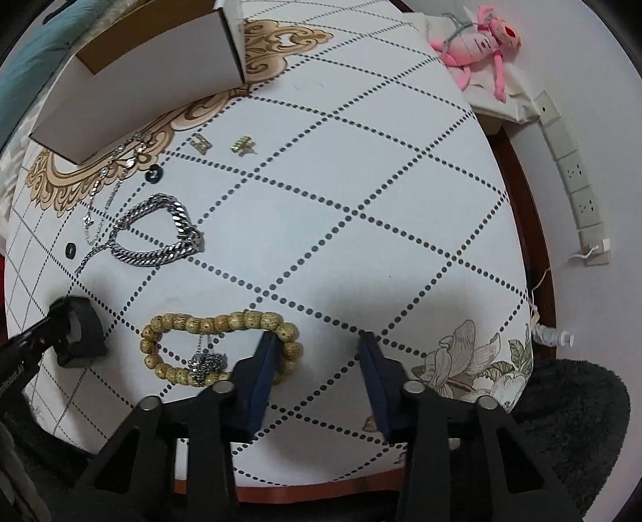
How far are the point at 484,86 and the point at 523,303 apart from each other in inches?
25.67

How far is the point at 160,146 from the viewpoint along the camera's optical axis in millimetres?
140

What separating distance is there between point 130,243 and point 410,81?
0.23 meters

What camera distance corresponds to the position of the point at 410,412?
0.07 m

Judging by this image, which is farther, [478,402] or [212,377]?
[212,377]

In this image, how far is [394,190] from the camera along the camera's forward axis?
136 mm

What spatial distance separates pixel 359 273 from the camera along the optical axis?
5.11 inches

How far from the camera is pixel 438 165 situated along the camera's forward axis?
5.44 inches

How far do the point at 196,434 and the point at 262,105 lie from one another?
177 mm

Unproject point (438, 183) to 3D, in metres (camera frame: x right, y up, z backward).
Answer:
(0.071, 0.047, -0.137)

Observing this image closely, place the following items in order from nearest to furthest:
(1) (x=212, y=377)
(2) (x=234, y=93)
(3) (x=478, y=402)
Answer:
(3) (x=478, y=402)
(1) (x=212, y=377)
(2) (x=234, y=93)

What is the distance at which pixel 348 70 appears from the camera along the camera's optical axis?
5.84 inches

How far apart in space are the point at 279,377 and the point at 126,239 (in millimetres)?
132

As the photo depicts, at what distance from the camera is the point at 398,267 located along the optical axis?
0.427 ft

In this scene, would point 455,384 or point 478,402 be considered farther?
point 455,384

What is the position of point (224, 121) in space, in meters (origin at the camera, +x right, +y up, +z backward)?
(-0.063, 0.094, -0.142)

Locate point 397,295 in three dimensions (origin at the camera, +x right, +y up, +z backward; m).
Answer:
(0.040, -0.018, -0.128)

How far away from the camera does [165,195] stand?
0.13m

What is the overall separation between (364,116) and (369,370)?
5.71 inches

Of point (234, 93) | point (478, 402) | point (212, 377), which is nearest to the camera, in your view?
point (478, 402)

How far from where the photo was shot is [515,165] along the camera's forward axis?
0.55 meters

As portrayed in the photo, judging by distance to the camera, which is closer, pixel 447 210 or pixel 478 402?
pixel 478 402

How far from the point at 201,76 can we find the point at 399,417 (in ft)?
0.69
